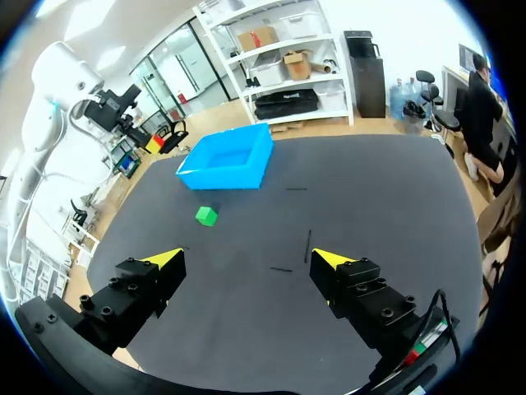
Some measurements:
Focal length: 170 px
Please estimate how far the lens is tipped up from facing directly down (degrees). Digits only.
43
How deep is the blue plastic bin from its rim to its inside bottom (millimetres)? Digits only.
71
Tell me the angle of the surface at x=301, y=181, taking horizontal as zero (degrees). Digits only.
0
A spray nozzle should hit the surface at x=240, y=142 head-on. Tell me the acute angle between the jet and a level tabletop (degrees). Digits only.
4
